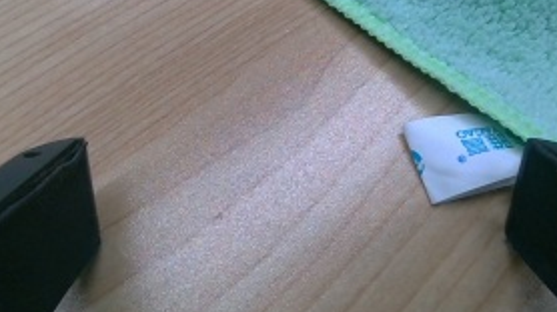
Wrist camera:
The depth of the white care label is 103 mm.
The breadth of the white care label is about 24 mm.
